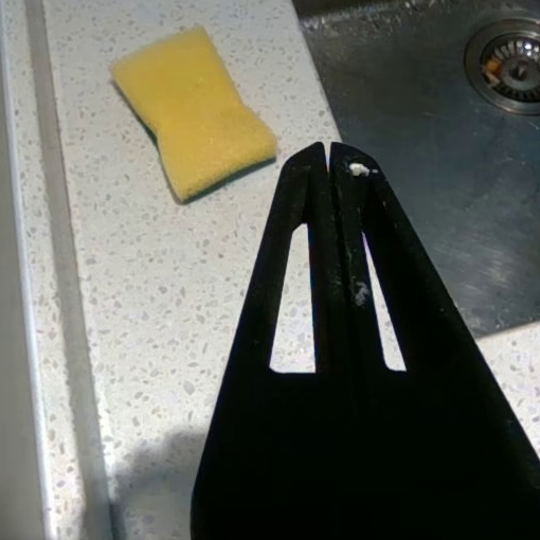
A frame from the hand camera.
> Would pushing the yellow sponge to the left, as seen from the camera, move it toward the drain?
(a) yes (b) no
(b)
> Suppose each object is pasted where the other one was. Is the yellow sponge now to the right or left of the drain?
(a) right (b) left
(a)
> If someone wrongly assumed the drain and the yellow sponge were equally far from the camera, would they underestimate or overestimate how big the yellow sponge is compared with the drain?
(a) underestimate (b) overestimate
(b)
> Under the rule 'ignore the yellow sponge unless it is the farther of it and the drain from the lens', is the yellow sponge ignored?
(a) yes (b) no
(a)
